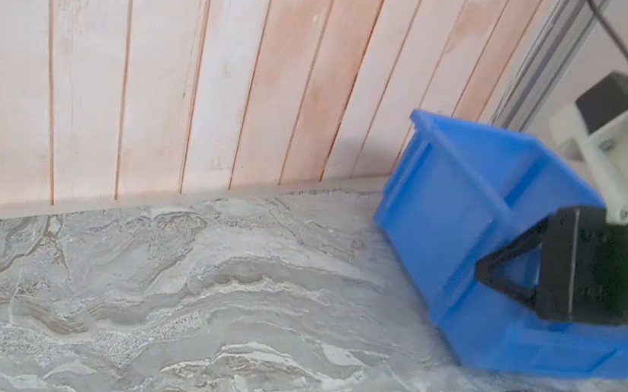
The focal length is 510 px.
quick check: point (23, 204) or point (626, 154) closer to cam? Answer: point (626, 154)
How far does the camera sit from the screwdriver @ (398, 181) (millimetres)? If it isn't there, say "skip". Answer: skip
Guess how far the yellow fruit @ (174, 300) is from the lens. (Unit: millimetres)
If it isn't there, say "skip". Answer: skip
